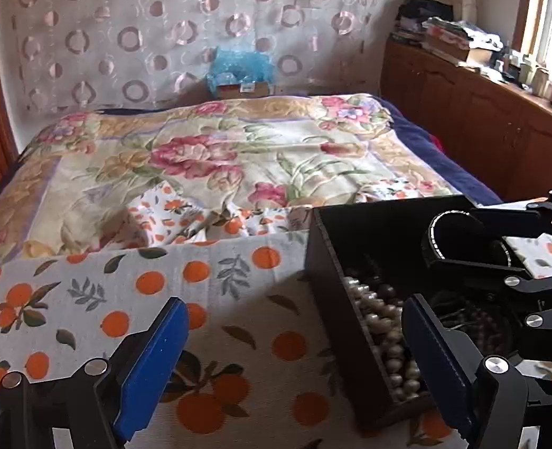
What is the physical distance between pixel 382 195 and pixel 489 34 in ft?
4.497

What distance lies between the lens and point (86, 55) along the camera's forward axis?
4.727ft

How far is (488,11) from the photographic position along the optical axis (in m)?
1.352

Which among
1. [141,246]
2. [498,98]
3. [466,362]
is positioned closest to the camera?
[466,362]

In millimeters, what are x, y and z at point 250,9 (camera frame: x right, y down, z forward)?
(-165, -1232, 1579)

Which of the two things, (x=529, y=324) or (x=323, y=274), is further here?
(x=323, y=274)

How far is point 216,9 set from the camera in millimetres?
1525

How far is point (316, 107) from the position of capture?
48.51 inches

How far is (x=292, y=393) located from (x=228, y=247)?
12.2 centimetres

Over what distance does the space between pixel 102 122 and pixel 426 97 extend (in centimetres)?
167.6

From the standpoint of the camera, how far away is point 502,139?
119.2 centimetres

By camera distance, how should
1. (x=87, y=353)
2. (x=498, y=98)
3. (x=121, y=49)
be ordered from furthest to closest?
(x=121, y=49) → (x=498, y=98) → (x=87, y=353)

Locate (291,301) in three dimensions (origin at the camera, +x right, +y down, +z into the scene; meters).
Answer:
(0.010, 0.052, 0.215)

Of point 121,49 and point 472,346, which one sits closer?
point 472,346

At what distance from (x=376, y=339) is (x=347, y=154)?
2.877ft

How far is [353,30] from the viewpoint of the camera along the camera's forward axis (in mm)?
1738

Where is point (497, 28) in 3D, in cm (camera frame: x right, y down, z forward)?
(131.4, -117.5, 134.2)

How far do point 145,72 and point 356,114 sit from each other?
1.239 meters

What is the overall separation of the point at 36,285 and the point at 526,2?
2205 mm

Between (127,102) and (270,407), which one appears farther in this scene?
(127,102)

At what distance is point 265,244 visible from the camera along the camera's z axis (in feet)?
0.832

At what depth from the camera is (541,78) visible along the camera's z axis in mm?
1078

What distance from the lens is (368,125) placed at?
45.94 inches
